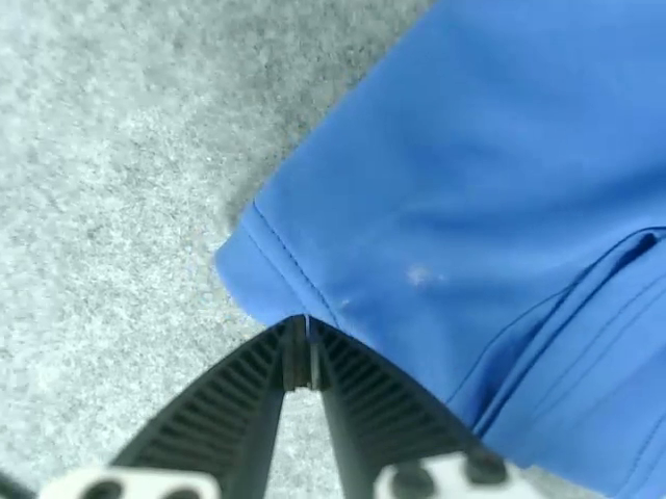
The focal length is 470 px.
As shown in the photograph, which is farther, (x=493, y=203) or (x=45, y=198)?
(x=45, y=198)

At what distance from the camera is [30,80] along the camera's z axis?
0.167m

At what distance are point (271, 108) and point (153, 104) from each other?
42mm

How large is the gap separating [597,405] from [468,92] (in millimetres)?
137

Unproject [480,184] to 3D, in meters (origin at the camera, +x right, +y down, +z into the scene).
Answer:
(0.050, -0.022, 0.158)

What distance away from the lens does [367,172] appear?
158mm

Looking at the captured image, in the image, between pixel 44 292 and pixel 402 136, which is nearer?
pixel 402 136

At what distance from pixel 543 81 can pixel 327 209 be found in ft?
0.268

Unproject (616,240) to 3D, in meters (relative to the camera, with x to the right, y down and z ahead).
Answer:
(0.102, -0.004, 0.168)

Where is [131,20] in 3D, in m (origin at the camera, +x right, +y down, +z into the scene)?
(-0.068, -0.078, 0.160)

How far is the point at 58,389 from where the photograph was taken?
0.679ft

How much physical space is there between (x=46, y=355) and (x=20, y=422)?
40mm

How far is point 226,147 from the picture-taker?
0.564 ft

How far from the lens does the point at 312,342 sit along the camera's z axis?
0.121 meters

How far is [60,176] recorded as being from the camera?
0.582ft

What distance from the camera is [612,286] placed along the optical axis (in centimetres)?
17.5

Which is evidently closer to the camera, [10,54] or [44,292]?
[10,54]

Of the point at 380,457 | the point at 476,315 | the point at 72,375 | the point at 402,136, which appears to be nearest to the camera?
the point at 380,457

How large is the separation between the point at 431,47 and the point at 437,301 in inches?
3.41

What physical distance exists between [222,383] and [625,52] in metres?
0.162

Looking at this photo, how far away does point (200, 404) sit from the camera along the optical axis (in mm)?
94

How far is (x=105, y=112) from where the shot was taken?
0.170 m

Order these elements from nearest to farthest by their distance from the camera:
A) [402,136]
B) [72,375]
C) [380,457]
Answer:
[380,457], [402,136], [72,375]
